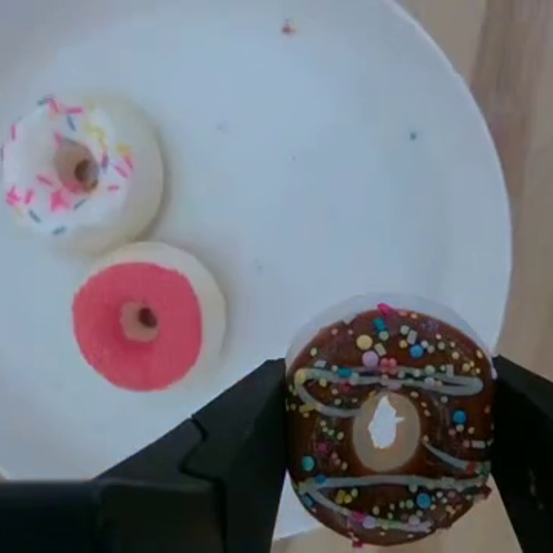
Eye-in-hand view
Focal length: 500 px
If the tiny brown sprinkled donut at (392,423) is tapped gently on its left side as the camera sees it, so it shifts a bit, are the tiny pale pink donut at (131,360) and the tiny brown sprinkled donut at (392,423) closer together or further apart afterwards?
further apart
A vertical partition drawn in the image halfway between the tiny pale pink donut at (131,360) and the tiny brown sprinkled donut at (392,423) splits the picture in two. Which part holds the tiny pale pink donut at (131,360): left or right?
left
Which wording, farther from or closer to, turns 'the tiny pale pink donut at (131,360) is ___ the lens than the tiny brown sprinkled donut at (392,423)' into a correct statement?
farther from
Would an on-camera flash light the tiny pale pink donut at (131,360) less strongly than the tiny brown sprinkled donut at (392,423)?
yes
